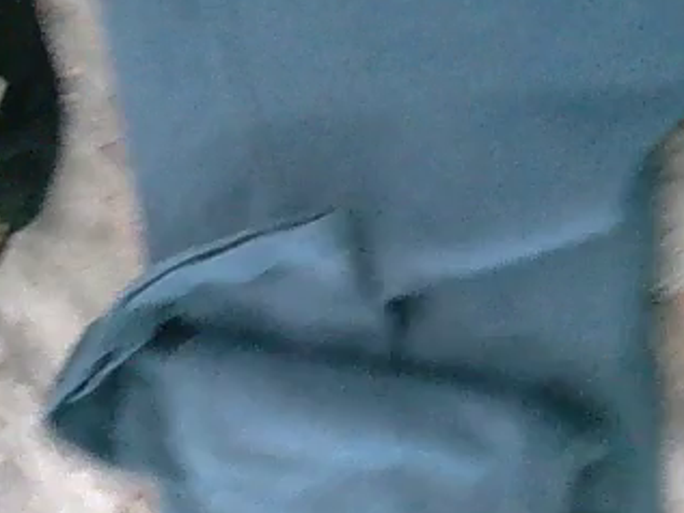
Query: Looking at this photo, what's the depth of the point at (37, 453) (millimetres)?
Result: 535 mm.
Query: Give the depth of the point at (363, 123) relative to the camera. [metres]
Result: 0.215 m.
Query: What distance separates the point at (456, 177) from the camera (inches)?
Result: 7.4 in.
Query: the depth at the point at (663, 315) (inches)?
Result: 6.7 in.
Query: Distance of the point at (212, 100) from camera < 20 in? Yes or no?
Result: Yes.
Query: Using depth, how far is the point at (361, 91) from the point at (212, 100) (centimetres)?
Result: 6.6 cm.
